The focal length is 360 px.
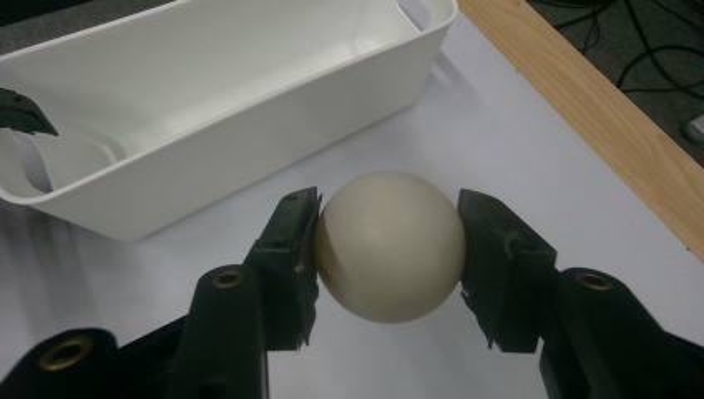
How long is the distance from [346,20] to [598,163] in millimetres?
250

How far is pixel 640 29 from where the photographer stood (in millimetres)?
1280

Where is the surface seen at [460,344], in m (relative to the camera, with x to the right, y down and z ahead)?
(0.075, 0.099, 0.245)

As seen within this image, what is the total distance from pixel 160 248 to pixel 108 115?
10.4 centimetres

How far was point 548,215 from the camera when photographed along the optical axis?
0.935ft

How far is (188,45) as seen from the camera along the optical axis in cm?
25.0

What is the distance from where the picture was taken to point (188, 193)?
234 millimetres

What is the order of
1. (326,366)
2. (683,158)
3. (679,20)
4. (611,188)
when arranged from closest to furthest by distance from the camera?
1. (326,366)
2. (611,188)
3. (683,158)
4. (679,20)

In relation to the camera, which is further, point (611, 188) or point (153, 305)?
point (611, 188)

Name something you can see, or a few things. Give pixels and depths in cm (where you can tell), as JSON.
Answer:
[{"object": "cream ball", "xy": [391, 245]}, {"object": "bin", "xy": [206, 125], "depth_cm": 18.8}]

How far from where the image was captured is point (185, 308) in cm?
24.3

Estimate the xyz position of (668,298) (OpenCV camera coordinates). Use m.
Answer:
(0.234, 0.073, 0.265)

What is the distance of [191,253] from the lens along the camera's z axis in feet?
0.842

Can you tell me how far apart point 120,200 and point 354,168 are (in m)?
0.161

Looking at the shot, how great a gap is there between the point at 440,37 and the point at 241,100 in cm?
17.0

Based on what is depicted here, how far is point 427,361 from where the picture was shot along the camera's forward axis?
0.240 meters

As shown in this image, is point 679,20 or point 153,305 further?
point 679,20

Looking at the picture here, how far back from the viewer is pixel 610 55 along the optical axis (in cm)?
122.5
